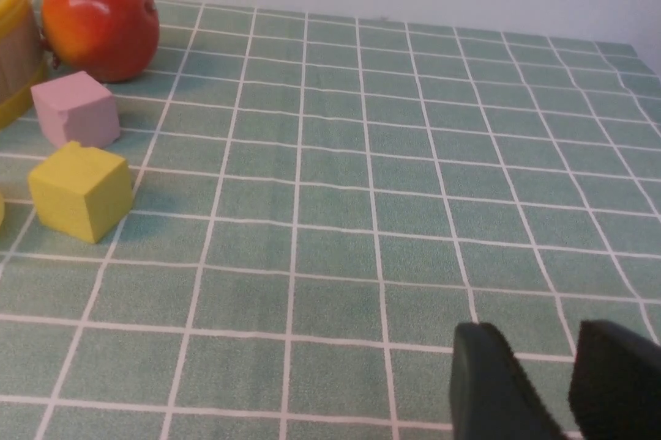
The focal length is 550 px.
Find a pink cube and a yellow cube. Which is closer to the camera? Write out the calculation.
Pink cube: pixel (74, 102), depth ≈ 33.0 cm
Yellow cube: pixel (80, 181), depth ≈ 28.0 cm
Depths: 28.0 < 33.0
Closer to the camera: yellow cube
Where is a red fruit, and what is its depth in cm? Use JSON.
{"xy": [101, 32], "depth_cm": 36.8}
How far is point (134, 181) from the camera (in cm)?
33.8
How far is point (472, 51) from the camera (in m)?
0.515
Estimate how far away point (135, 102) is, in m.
0.399
